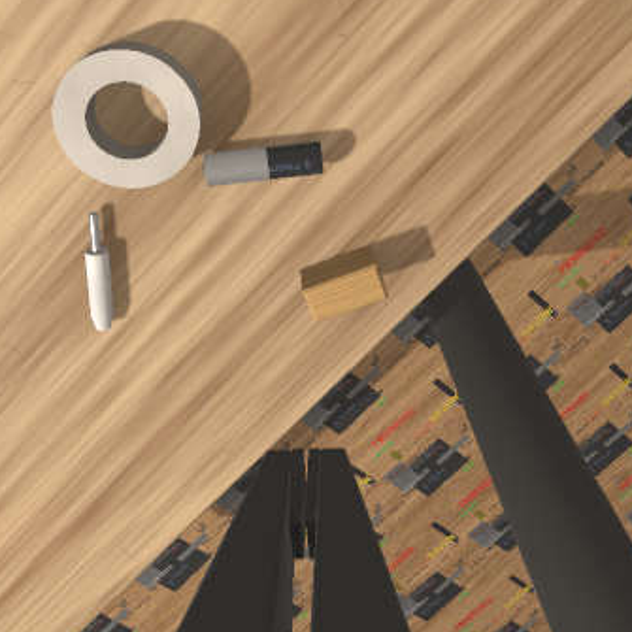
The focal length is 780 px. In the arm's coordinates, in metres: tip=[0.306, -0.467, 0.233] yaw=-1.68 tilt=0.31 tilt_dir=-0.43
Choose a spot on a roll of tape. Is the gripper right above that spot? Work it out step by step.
Roll of tape: at (114, 153)
Where the gripper would land: (282, 134)
Gap right in the image ≈ -0.068 m
Gap up in the image ≈ 0.000 m
Image right, in the arm's axes = (cos(yaw), sin(yaw)) = (cos(-1.68), sin(-1.68)) = (-0.109, -0.994)
Image up, in the arm's axes = (-sin(yaw), cos(yaw)) = (0.994, -0.109)
Move = gap right * image right + gap up * image up = -0.068 * (-0.109, -0.994) + 0.000 * (0.994, -0.109) = (0.007, 0.068) m
Goal = tip + move = (0.306, -0.467) + (0.007, 0.068) = (0.313, -0.399) m
Length of the move = sqrt(0.007^2 + 0.068^2) = 0.068 m
Lined up (within 0.02 m)? 0.068 >= 0.02, so no
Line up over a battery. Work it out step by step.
Battery: at (263, 163)
Where the gripper would land: (282, 134)
Gap right in the image ≈ -0.009 m
Gap up in the image ≈ -0.008 m
Image right, in the arm's axes = (cos(yaw), sin(yaw)) = (cos(-1.68), sin(-1.68)) = (-0.109, -0.994)
Image up, in the arm's axes = (-sin(yaw), cos(yaw)) = (0.994, -0.109)
Move = gap right * image right + gap up * image up = -0.009 * (-0.109, -0.994) + (-0.008) * (0.994, -0.109) = (-0.007, 0.010) m
Goal = tip + move = (0.306, -0.467) + (-0.007, 0.010) = (0.299, -0.457) m
Length of the move = sqrt((-0.007)^2 + 0.010^2) = 0.012 m
Lined up already (within 0.02 m)? 0.012 < 0.02, so yes
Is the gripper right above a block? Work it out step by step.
Block: at (342, 283)
Where the gripper would land: (282, 134)
Gap right in the image ≈ 0.022 m
Gap up in the image ≈ -0.063 m
Image right, in the arm's axes = (cos(yaw), sin(yaw)) = (cos(-1.68), sin(-1.68)) = (-0.109, -0.994)
Image up, in the arm's axes = (-sin(yaw), cos(yaw)) = (0.994, -0.109)
Move = gap right * image right + gap up * image up = 0.022 * (-0.109, -0.994) + (-0.063) * (0.994, -0.109) = (-0.065, -0.015) m
Goal = tip + move = (0.306, -0.467) + (-0.065, -0.015) = (0.241, -0.482) m
Length of the move = sqrt((-0.065)^2 + (-0.015)^2) = 0.067 m
Lined up (within 0.02 m)? 0.067 >= 0.02, so no
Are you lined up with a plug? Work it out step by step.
Plug: at (99, 278)
Where the gripper would land: (282, 134)
Gap right in the image ≈ -0.084 m
Gap up in the image ≈ -0.059 m
Image right, in the arm's axes = (cos(yaw), sin(yaw)) = (cos(-1.68), sin(-1.68)) = (-0.109, -0.994)
Image up, in the arm's axes = (-sin(yaw), cos(yaw)) = (0.994, -0.109)
Move = gap right * image right + gap up * image up = -0.084 * (-0.109, -0.994) + (-0.059) * (0.994, -0.109) = (-0.049, 0.090) m
Goal = tip + move = (0.306, -0.467) + (-0.049, 0.090) = (0.257, -0.377) m
Length of the move = sqrt((-0.049)^2 + 0.090^2) = 0.102 m
Lined up (within 0.02 m)? 0.102 >= 0.02, so no
